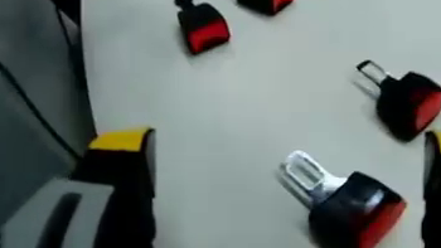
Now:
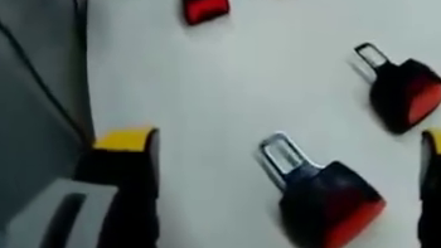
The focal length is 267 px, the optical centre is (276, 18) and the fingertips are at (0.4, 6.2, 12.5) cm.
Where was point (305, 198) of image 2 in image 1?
[332, 209]
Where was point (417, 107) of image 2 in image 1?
[422, 116]
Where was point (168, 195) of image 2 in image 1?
[193, 216]
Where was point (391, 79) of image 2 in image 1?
[394, 93]
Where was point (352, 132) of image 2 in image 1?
[363, 145]
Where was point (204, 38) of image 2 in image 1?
[207, 66]
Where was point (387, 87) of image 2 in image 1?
[391, 100]
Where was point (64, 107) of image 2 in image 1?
[64, 139]
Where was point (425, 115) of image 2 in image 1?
[428, 122]
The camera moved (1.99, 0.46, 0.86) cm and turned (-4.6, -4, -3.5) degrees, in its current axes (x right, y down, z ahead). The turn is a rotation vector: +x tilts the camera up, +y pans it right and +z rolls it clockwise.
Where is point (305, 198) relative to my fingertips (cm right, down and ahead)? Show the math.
Match in image 1: (332, 209)
Lens distortion: too large to triangulate
Depth ≈ 11.6 cm
Right of the camera ≈ 1.5 cm
Down from the camera ≈ 9.5 cm
Offset = (right, down, depth) − fingertips = (1.5, 9.5, 11.6) − (0.4, 6.2, 12.5) = (1.1, 3.3, -0.9) cm
Between the fingers? no
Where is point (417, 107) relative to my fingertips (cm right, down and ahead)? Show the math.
Match in image 1: (422, 116)
Lens distortion: too large to triangulate
Depth ≈ 16.1 cm
Right of the camera ≈ 9.9 cm
Down from the camera ≈ 6.3 cm
Offset = (right, down, depth) − fingertips = (9.9, 6.3, 16.1) − (0.4, 6.2, 12.5) = (9.5, 0.1, 3.6) cm
Between the fingers? no
